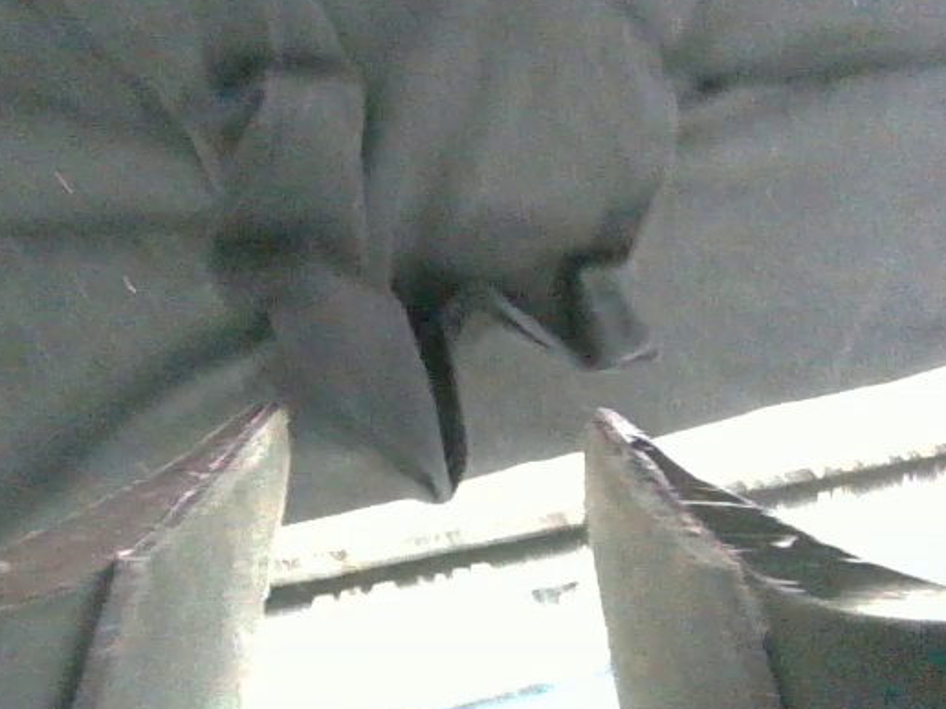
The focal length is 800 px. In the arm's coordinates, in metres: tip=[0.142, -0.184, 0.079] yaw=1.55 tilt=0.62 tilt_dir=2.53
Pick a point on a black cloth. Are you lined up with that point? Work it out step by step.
Black cloth: at (462, 163)
Where the gripper would land, going straight down: (349, 333)
Error right in the image ~ 0.035 m
Error up in the image ~ 0.037 m
Image right, in the arm's axes = (cos(yaw), sin(yaw)) = (cos(1.55), sin(1.55)) = (0.021, 1.000)
Image up, in the arm's axes = (-sin(yaw), cos(yaw)) = (-1.000, 0.021)
Move = error right * image right + error up * image up = 0.035 * (0.021, 1.000) + 0.037 * (-1.000, 0.021) = (-0.036, 0.036) m
Goal = tip + move = (0.142, -0.184) + (-0.036, 0.036) = (0.106, -0.148) m
Distance to move = sqrt((-0.036)**2 + 0.036**2) = 0.051 m
Lined up (within 0.02 m)? 0.051 >= 0.02, so no
